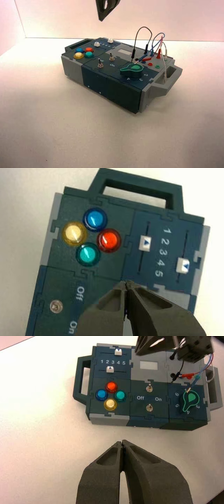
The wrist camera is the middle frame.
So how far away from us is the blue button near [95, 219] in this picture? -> Estimated at 245 mm.
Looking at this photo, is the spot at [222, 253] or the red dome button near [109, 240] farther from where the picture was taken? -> The spot at [222, 253] is the more distant one.
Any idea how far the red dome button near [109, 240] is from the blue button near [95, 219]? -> Approximately 33 mm.
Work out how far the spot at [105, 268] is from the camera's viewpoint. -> Close to 252 mm.
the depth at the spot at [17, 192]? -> 335 mm from the camera.
